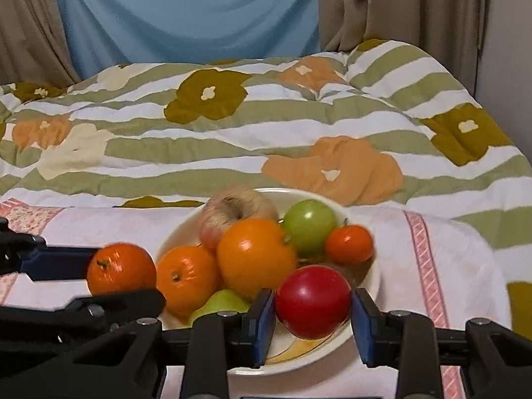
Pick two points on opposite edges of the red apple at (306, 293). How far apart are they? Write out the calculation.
Actual size ≈ 2.7 cm
Endpoints: (289, 276), (338, 325)
Size in the image = √((338 − 289)² + (325 − 276)²) = 69 px
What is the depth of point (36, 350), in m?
0.086
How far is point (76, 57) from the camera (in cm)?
135.6
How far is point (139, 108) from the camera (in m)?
0.987
